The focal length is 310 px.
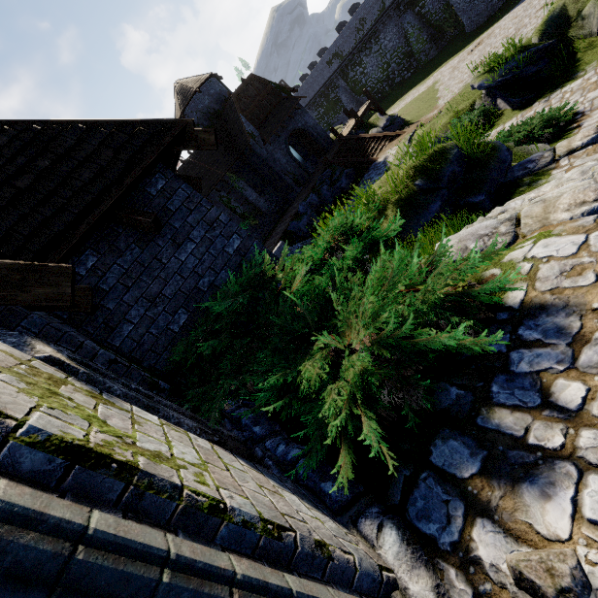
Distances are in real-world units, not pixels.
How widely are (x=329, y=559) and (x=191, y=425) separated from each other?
1.76m

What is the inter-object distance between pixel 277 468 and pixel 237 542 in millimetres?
1600

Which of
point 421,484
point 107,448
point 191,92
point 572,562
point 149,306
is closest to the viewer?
point 107,448

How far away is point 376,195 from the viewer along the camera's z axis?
25.2 ft

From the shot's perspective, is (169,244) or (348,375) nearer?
(348,375)

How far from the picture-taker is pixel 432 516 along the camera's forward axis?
5.70ft

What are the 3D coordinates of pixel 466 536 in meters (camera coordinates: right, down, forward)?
(0.84, 1.19, 1.57)

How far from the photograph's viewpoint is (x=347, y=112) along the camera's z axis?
31112 mm

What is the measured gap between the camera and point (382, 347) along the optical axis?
2175 mm

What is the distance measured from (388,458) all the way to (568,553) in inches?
29.2

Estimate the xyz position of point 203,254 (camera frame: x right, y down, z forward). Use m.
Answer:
(-1.60, -0.74, 5.19)

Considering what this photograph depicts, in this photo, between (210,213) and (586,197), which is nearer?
(586,197)

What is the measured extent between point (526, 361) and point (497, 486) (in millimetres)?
832

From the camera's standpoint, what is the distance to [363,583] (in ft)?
4.75

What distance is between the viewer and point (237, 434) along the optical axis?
139 inches

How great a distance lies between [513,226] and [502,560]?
2762 millimetres

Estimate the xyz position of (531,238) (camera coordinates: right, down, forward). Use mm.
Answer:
(2057, -538, 2741)

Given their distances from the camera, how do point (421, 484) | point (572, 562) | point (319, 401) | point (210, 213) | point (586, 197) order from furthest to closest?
point (210, 213), point (586, 197), point (319, 401), point (421, 484), point (572, 562)

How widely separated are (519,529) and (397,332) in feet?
3.60

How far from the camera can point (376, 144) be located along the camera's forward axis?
83.9 feet

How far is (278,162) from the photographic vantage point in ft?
86.9

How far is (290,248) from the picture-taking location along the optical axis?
19512 millimetres

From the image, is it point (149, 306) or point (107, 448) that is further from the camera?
point (149, 306)
